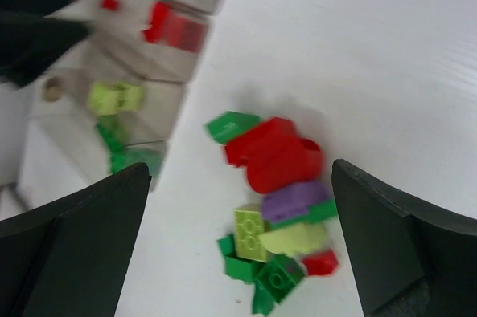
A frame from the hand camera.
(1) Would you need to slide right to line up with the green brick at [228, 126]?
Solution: no
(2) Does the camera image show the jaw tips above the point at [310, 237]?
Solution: yes
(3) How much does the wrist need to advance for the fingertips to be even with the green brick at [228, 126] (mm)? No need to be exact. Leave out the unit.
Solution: 99
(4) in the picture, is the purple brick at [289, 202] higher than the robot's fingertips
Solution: no
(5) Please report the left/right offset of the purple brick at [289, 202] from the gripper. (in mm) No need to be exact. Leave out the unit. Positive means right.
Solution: 34
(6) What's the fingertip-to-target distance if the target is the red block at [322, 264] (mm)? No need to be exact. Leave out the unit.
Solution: 172
